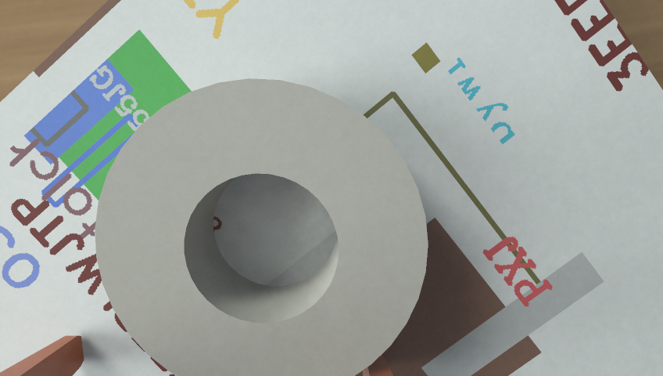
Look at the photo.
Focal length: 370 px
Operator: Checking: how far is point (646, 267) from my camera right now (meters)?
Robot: around 0.097 m
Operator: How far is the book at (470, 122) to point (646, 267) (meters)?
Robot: around 0.060 m
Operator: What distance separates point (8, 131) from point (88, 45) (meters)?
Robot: around 0.030 m
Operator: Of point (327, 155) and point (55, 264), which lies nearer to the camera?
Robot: point (327, 155)
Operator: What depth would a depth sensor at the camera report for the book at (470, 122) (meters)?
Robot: around 0.092 m
